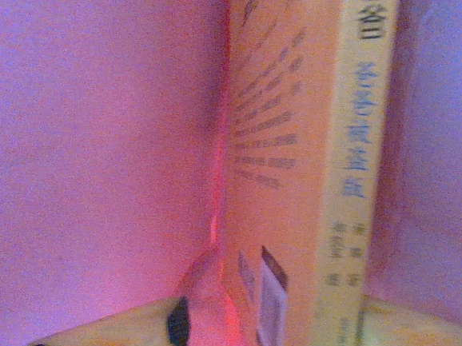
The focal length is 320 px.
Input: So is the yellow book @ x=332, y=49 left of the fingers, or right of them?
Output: Going by the photo, right.
